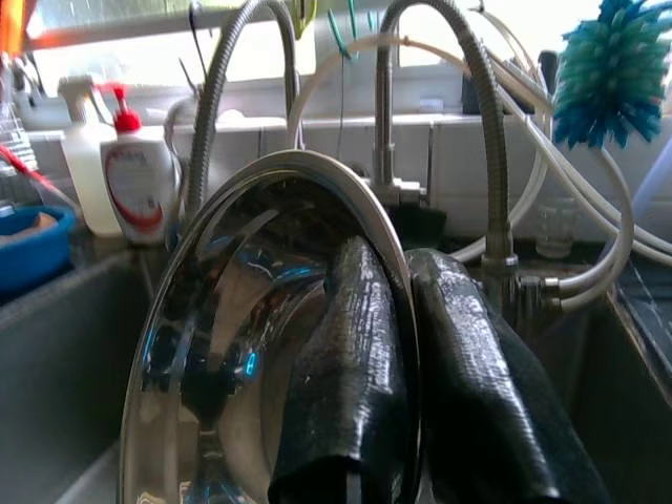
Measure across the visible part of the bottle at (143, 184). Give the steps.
Physical size: about 19.7 cm
Endpoints: (112, 84), (161, 241)
Size in the image = sqrt((161 - 112)^2 + (241 - 84)^2) = 164 px
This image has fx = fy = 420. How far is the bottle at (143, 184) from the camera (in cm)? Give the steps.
Distance = focal length * physical size / size in the image = 420 * 19.7 / 164 = 50.5 cm
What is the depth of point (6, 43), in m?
0.549
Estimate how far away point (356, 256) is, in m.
0.081
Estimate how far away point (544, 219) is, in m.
0.404
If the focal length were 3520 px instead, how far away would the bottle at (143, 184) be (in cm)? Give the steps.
Distance = focal length * physical size / size in the image = 3520 * 19.7 / 164 = 422.8 cm
